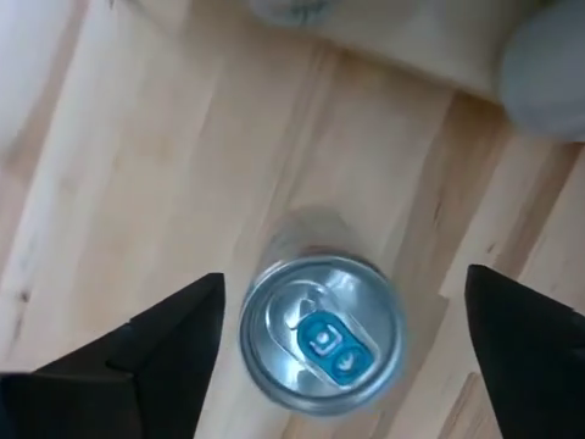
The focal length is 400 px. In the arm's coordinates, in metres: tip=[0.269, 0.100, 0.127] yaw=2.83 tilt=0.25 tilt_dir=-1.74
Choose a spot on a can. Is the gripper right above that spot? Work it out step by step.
Can: pixel (321, 327)
Where the gripper would land: (325, 273)
Gap right in the image ≈ -0.001 m
Gap up in the image ≈ -0.017 m
Image right, in the arm's axes = (cos(yaw), sin(yaw)) = (cos(2.83), sin(2.83)) = (-0.952, 0.307)
Image up, in the arm's axes = (-sin(yaw), cos(yaw)) = (-0.307, -0.952)
Move = gap right × image right + gap up × image up = -0.001 × (-0.952, 0.307) + (-0.017) × (-0.307, -0.952) = (0.006, 0.016) m
New position = tip + move = (0.269, 0.100) + (0.006, 0.016) = (0.275, 0.116) m
Distance to move = √(0.006² + 0.016²) = 0.017 m
Lined up (within 0.02 m)? 0.017 < 0.02, so yes
